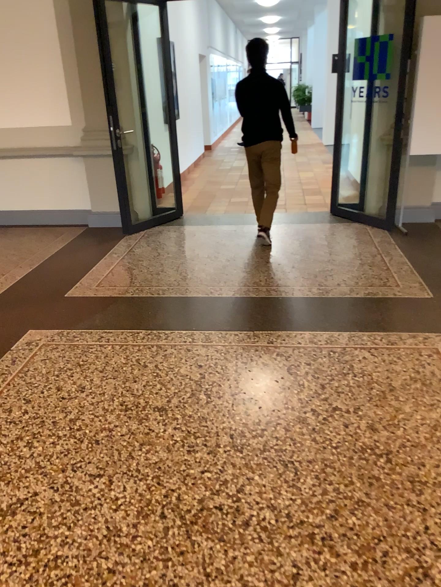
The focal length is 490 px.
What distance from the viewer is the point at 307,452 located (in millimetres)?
2061

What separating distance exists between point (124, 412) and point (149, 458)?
358mm

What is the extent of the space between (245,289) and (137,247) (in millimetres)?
1506

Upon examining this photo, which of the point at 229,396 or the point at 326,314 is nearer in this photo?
the point at 229,396

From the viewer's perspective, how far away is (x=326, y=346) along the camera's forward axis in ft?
9.43

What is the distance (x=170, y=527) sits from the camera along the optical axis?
1.73 meters

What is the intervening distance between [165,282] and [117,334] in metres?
0.91

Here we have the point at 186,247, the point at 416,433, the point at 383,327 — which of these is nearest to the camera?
the point at 416,433

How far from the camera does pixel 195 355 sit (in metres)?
2.84

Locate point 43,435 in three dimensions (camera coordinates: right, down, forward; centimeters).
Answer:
(-80, 68, 222)

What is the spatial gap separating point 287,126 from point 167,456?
11.5 feet

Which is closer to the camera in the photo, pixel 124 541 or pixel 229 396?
pixel 124 541

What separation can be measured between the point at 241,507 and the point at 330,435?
556 millimetres

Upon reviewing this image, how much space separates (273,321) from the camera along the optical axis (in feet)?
10.5

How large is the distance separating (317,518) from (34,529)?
3.34 ft

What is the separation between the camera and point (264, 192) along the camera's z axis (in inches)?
184

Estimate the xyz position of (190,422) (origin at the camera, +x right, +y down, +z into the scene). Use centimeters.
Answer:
(-14, 63, 228)

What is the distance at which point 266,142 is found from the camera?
14.9ft

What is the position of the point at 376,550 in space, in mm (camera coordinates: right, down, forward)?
(523, 877, 1618)

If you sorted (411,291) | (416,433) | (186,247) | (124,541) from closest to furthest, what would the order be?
1. (124,541)
2. (416,433)
3. (411,291)
4. (186,247)

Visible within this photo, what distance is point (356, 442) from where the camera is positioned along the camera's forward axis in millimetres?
2100

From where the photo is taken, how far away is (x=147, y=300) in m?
3.59

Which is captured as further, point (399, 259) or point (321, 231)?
point (321, 231)
